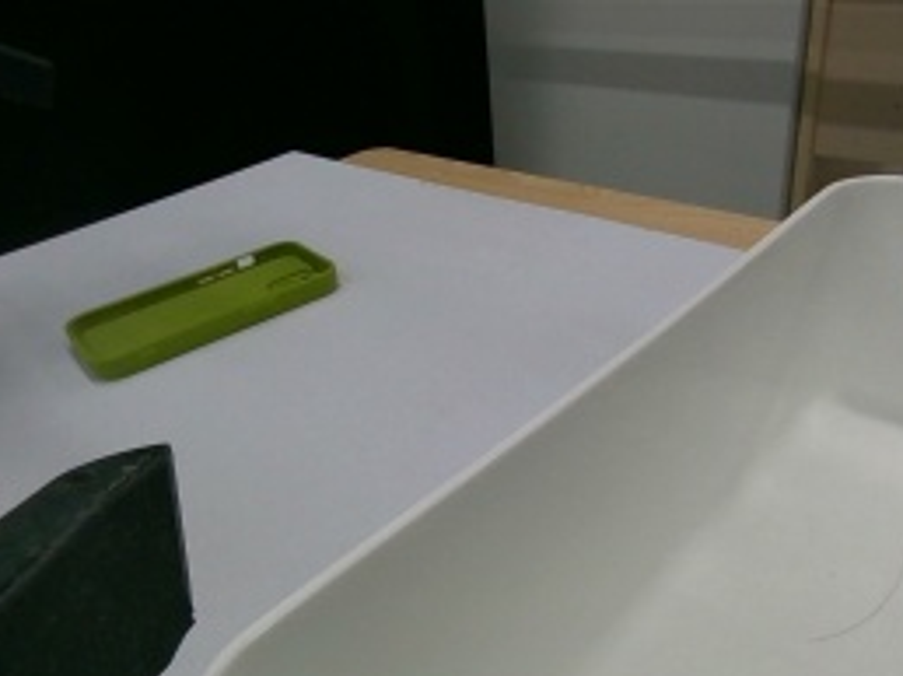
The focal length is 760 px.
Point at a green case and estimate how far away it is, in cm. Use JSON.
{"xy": [138, 330], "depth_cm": 44.6}
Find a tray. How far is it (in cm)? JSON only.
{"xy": [614, 656], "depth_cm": 22.3}
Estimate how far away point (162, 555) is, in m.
0.083
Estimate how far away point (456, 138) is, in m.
1.713
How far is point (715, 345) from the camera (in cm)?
22.4
